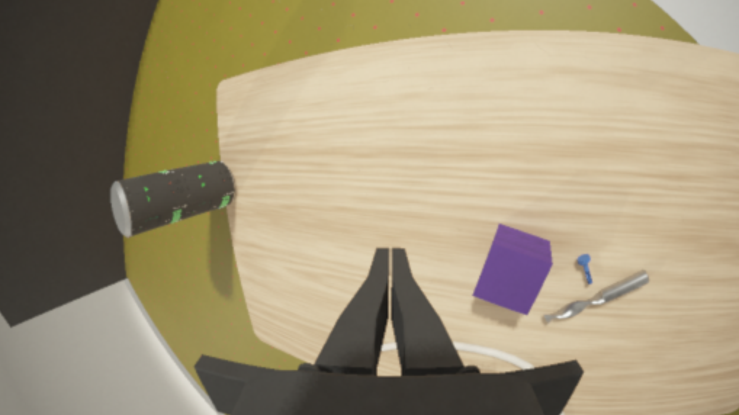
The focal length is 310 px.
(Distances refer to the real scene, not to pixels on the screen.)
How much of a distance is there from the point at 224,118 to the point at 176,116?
0.126 meters

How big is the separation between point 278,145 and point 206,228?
0.623 ft

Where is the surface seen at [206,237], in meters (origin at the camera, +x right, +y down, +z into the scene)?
(-0.223, 0.043, 0.388)

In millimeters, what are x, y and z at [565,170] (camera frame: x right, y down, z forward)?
(125, -22, 170)

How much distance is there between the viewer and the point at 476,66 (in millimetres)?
181

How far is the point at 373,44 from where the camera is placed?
0.211 meters

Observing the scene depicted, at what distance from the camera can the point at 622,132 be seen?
0.476ft

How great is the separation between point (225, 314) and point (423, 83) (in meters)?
0.419

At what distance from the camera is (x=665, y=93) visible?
0.122 metres

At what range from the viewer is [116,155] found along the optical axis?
1.633 feet

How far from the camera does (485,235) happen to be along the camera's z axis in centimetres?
20.8

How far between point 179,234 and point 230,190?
204 mm

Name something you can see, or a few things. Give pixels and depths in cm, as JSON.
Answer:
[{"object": "can", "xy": [170, 196], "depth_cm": 25.3}, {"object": "bolt", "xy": [584, 260], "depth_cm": 16.9}, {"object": "block", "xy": [514, 270], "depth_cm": 16.6}]

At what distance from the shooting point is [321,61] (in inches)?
9.28

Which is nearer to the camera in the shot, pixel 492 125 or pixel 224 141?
pixel 492 125

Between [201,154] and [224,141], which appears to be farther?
[201,154]

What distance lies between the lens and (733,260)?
111mm

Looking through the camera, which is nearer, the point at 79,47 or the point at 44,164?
the point at 79,47
